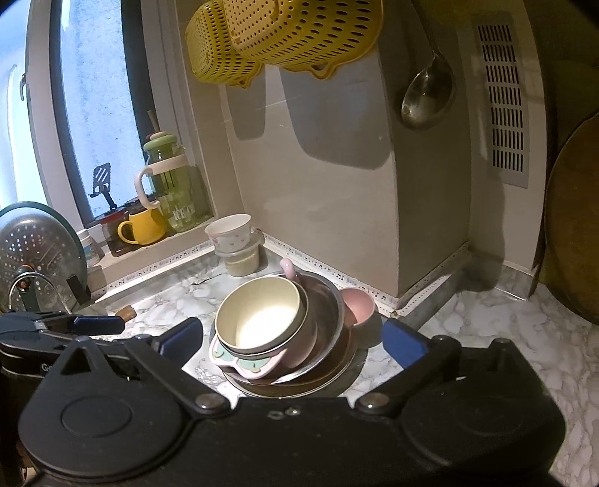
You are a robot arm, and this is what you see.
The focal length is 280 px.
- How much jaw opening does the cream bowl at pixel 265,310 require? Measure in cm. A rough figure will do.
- 11 centimeters
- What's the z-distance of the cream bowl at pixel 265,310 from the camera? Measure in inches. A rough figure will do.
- 14 inches
